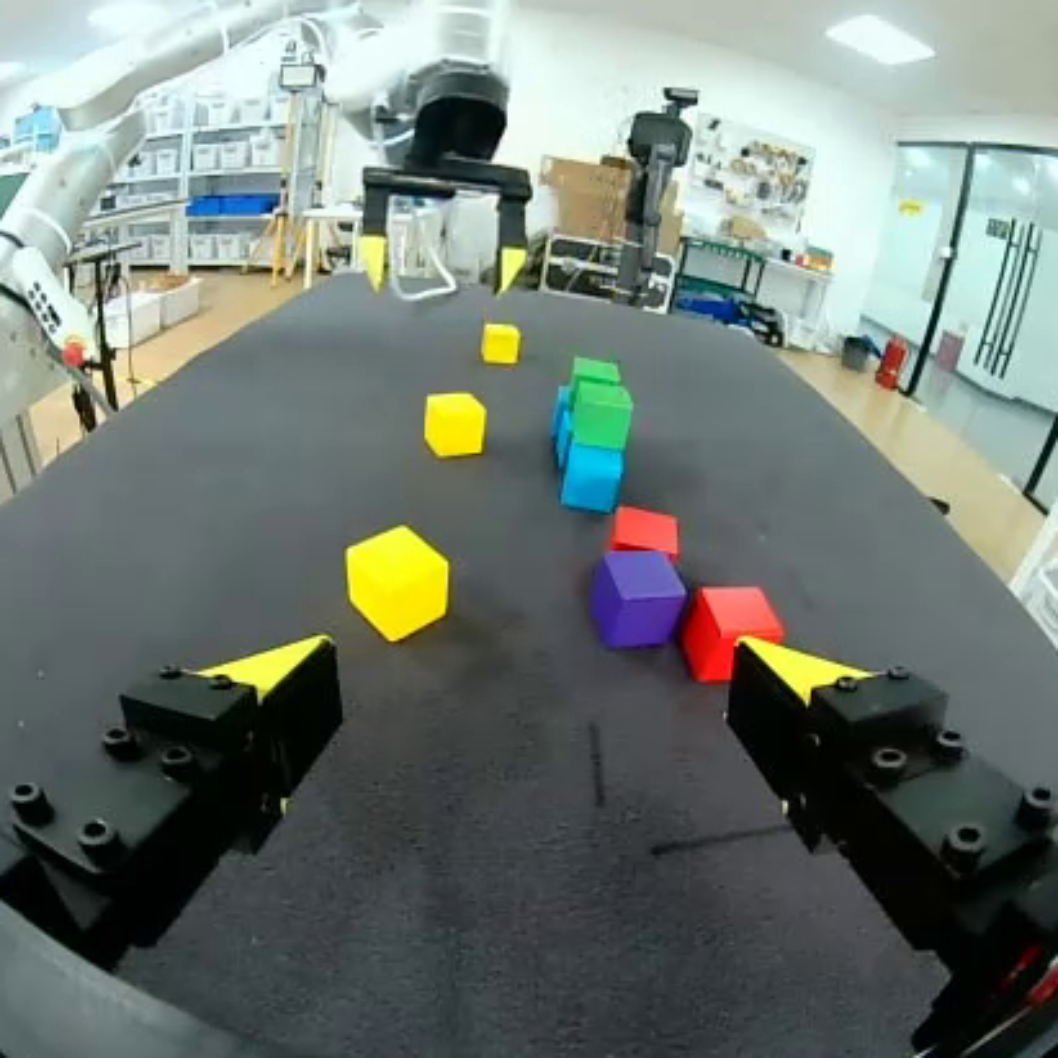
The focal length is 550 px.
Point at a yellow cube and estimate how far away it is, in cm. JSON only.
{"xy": [397, 575], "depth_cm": 19.7}
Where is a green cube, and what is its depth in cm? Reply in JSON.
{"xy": [603, 410], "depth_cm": 30.7}
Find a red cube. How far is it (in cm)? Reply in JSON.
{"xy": [724, 616], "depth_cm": 20.6}
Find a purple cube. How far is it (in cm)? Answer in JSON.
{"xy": [637, 595], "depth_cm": 21.1}
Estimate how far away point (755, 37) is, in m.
3.26
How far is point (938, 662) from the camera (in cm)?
22.9
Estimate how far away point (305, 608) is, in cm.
20.9
